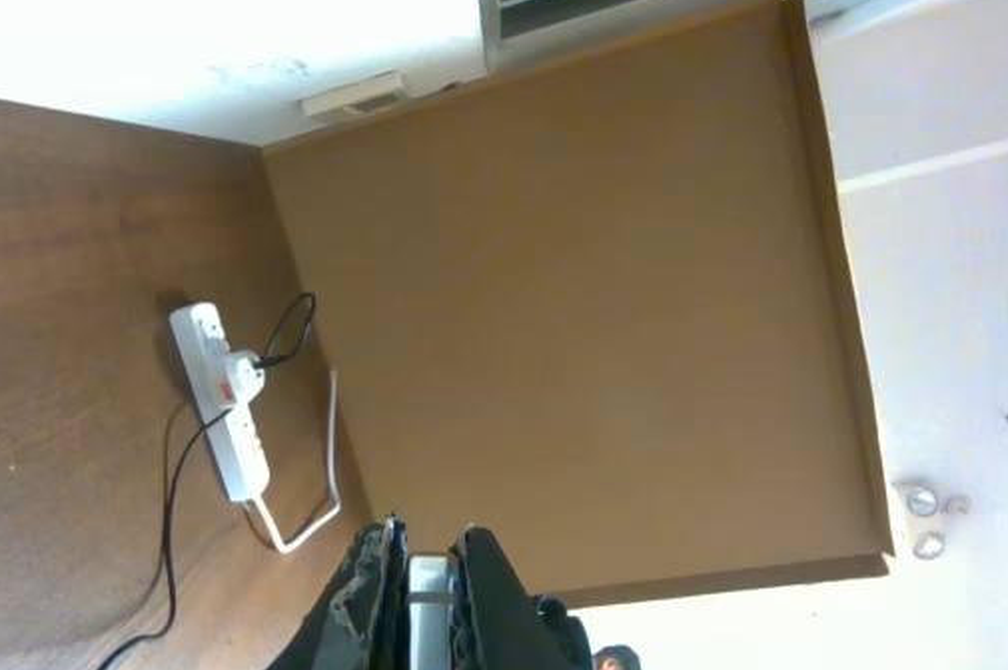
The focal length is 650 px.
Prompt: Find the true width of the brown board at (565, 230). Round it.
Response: It's about 76 centimeters across.

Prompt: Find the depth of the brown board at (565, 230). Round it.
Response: Somewhere near 96 centimeters.

